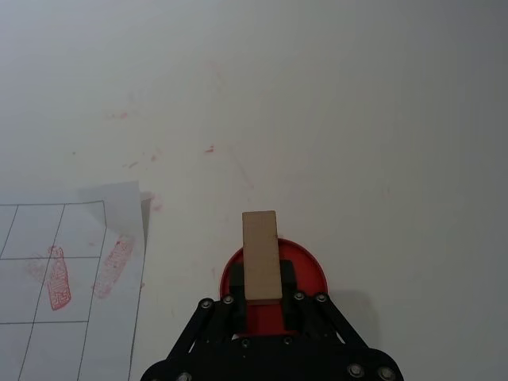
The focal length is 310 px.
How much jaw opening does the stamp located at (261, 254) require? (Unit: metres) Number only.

0.018

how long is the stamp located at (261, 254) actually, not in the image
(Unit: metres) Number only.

0.049

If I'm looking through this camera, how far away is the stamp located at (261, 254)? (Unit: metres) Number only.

0.163

